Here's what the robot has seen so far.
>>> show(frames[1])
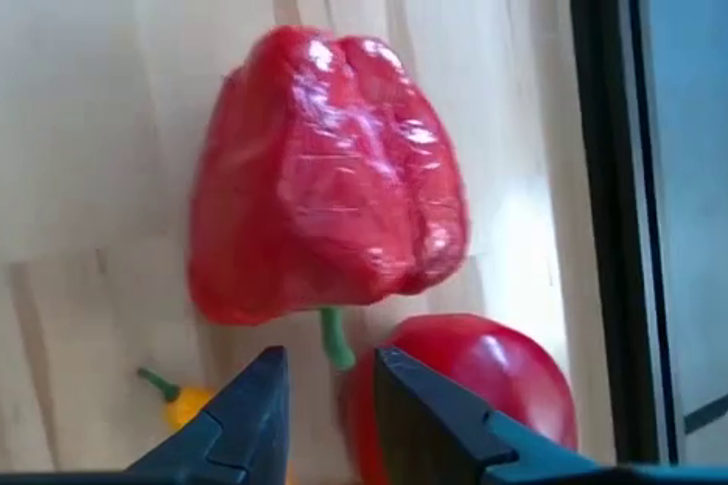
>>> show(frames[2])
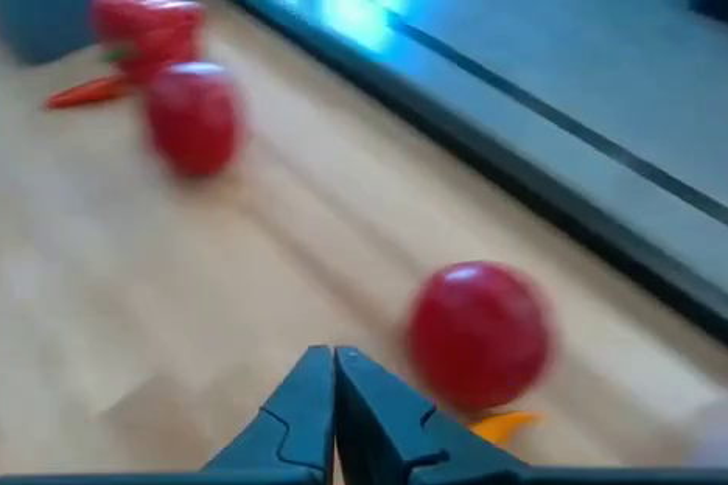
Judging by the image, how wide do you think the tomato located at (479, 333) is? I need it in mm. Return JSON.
{"estimate_mm": 63}

